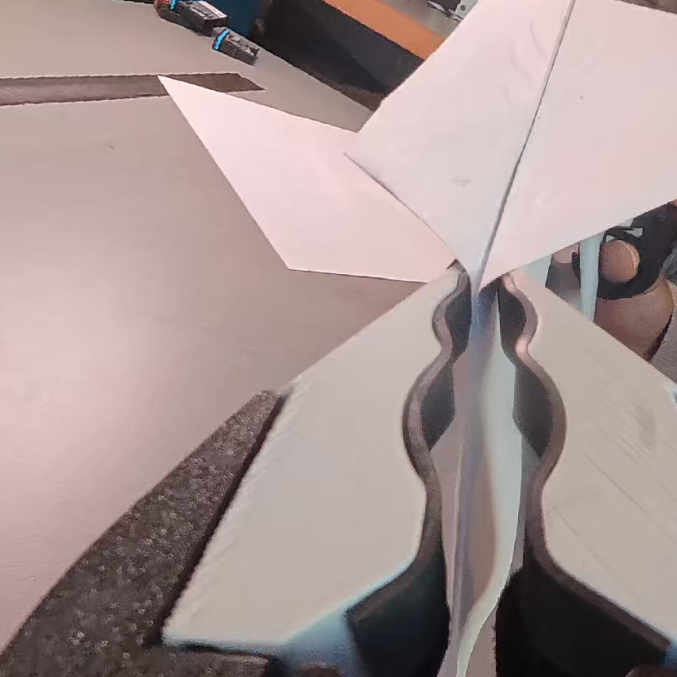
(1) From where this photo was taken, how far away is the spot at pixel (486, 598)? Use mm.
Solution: 148 mm.
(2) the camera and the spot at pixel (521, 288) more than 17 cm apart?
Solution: Nope.
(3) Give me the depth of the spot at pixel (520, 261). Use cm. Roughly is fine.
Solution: 12 cm.
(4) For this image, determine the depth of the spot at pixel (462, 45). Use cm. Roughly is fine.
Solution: 15 cm.
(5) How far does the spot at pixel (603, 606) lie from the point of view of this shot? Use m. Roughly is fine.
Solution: 0.06 m.
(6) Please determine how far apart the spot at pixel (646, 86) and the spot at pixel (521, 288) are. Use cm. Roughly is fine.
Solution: 6 cm.
